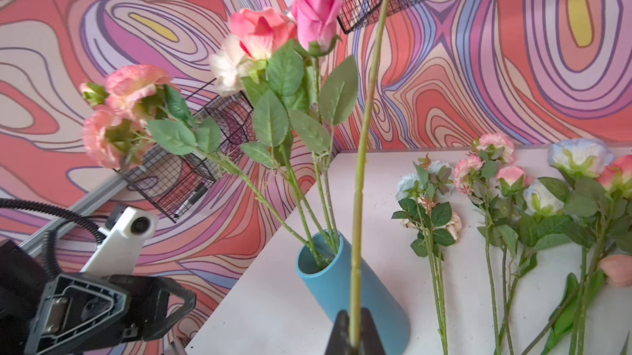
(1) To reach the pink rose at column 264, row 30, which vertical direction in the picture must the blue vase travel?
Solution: up
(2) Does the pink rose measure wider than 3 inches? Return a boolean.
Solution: False
